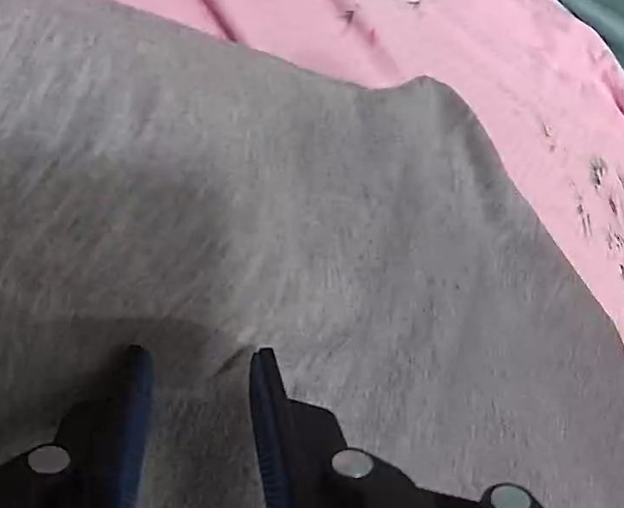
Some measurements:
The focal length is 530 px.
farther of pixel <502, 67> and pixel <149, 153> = pixel <502, 67>
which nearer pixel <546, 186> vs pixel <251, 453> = pixel <251, 453>
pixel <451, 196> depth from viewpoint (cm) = 22.1
